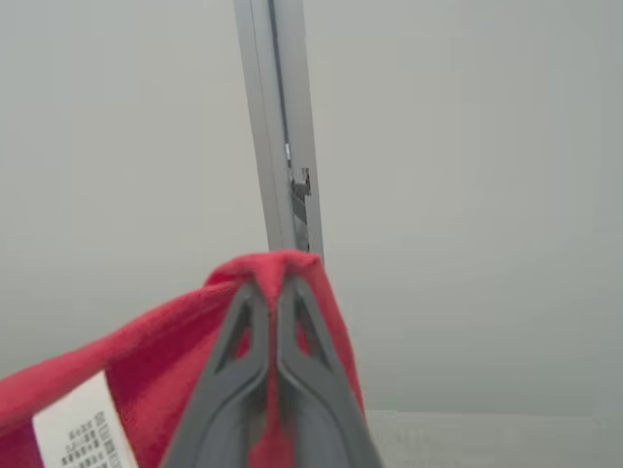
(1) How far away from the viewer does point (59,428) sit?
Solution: It's about 9.9 cm away.
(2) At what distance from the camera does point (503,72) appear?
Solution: About 53.1 cm.
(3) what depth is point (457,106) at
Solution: Its depth is about 55.0 cm.
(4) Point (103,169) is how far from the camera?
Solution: That's 64.1 cm.
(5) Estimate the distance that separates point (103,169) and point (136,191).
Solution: The distance is about 5.3 cm.
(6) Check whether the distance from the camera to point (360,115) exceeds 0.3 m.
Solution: Yes.
